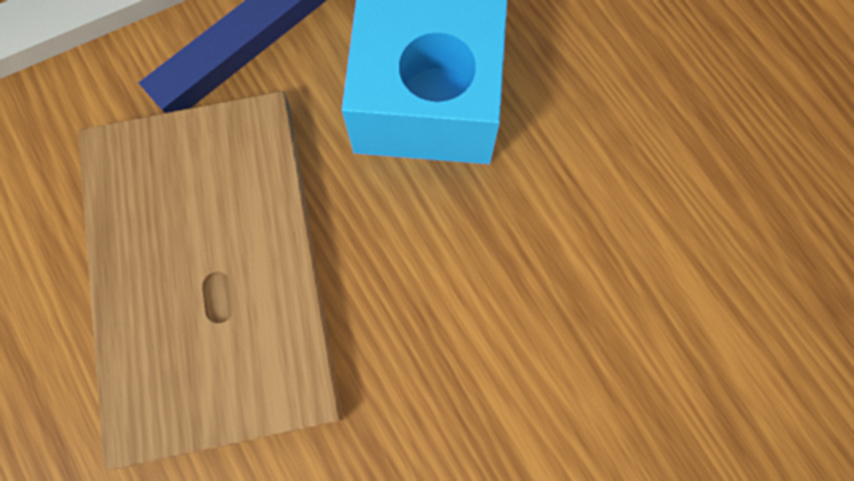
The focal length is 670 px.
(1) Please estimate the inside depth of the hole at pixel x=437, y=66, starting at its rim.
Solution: about 3cm
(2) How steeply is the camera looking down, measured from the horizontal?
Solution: about 75 deg
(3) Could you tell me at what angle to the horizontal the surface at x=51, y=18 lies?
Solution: about 0 deg
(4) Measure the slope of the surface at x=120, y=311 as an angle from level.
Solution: about 0 deg
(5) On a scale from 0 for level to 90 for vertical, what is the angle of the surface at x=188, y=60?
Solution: about 0 deg
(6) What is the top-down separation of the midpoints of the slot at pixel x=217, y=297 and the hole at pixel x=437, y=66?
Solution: about 13cm
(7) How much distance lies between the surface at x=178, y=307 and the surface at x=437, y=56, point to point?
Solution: about 15cm
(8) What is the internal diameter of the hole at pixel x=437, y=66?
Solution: about 3cm
